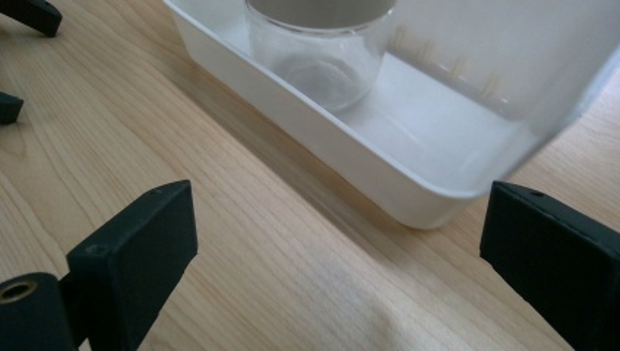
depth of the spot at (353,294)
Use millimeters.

approx. 149 mm

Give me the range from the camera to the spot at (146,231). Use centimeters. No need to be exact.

approx. 7 cm

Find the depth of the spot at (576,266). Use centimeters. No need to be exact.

approx. 7 cm

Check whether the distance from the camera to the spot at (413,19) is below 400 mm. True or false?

true

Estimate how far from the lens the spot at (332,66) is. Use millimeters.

approx. 166 mm

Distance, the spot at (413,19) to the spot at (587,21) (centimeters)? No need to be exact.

approx. 10 cm

